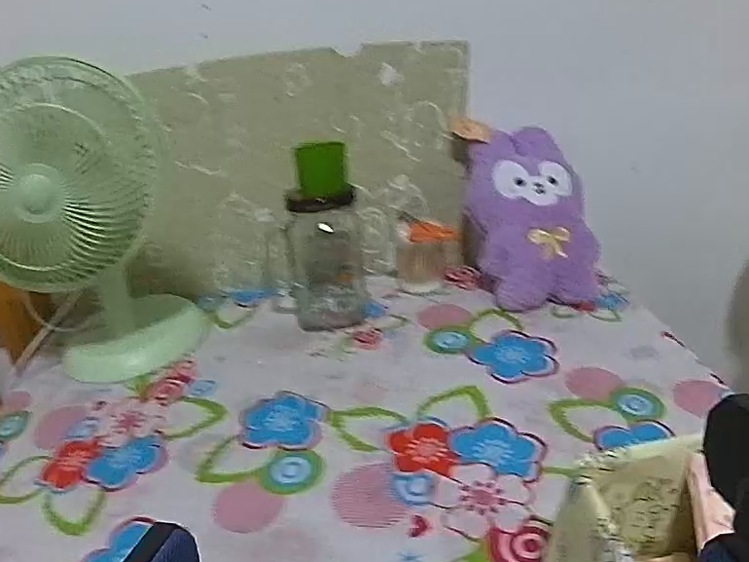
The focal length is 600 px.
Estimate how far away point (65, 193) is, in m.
0.41
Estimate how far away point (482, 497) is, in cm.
40.3
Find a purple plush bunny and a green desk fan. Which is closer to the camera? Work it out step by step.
Purple plush bunny: pixel (525, 193), depth ≈ 63.6 cm
Green desk fan: pixel (55, 144), depth ≈ 38.9 cm
Compare the depths: 38.9 < 63.6
Closer: green desk fan
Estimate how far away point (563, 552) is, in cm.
29.4
